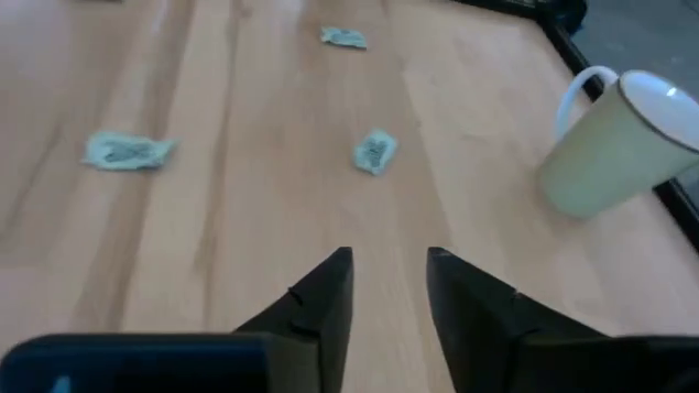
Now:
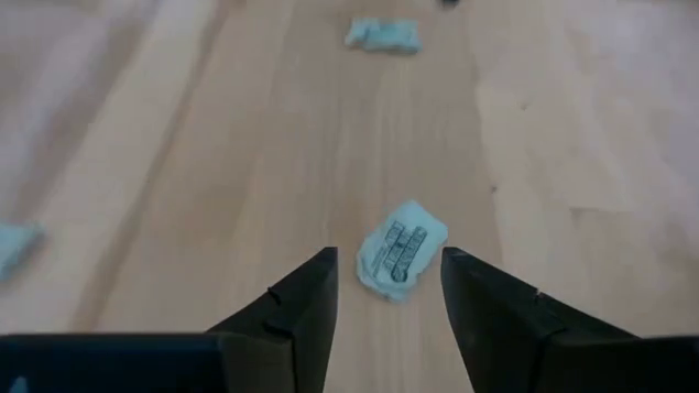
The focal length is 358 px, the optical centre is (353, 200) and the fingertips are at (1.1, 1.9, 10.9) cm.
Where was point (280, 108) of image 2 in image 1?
[290, 79]
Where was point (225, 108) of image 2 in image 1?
[257, 78]
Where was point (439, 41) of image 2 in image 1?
[379, 44]
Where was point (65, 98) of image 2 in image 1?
[151, 66]
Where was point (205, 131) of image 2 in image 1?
[249, 92]
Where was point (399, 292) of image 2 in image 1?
[378, 171]
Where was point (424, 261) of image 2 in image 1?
[387, 157]
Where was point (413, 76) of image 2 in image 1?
[365, 63]
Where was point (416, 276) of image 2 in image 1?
[384, 164]
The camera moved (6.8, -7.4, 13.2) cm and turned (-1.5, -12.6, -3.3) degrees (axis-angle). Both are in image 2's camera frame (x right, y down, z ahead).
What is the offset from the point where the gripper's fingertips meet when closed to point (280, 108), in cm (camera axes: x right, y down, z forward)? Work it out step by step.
In image 1: (290, 79)
Lens distortion: small
Corrected for the turn = (290, 79) rotated by (1.5, 12.6, 3.3) degrees = (376, 69)
Shift in x = 376 - 280 = 96 px
Pixels from centre = 376 - 353 = 23 px
Depth = (focal length * move right - pixels from centre * move ahead) / shift = (358 * 6.8 - 23 * 13.2) / 96 = (2434.4 - 303.6) / 96 = 2130.8 / 96 = 22.2 cm
Right of the camera = (x - centre x) * depth / focal length = (280 - 353) * 22.2 / 358 = -4.5 cm
Down from the camera = (y - centre y) * depth / focal length = (108 - 200) * 22.2 / 358 = -5.7 cm
Offset = (right, down, depth) - fingertips = (-4.5, -5.7, 22.2) - (1.1, 1.9, 10.9) = (-5.6, -7.6, 11.3) cm
Is that point where the fingertips would close? no
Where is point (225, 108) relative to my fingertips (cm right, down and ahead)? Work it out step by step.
In image 1: (257, 78)
Lens distortion: small
Corrected for the turn = (257, 78) rotated by (1.5, 12.6, 3.3) degrees = (345, 68)
Shift in x = 345 - 225 = 120 px
Pixels from centre = 345 - 353 = -8 px
Depth = (focal length * move right - pixels from centre * move ahead) / shift = (358 * 6.8 - (-8) * 13.2) / 120 = (2434.4 - (-105.6)) / 120 = 2540 / 120 = 21.2 cm
Right of the camera = (x - centre x) * depth / focal length = (225 - 353) * 21.2 / 358 = -7.6 cm
Down from the camera = (y - centre y) * depth / focal length = (108 - 200) * 21.2 / 358 = -5.4 cm
Offset = (right, down, depth) - fingertips = (-7.6, -5.4, 21.2) - (1.1, 1.9, 10.9) = (-8.7, -7.3, 10.3) cm
Is that point where the fingertips would close? no
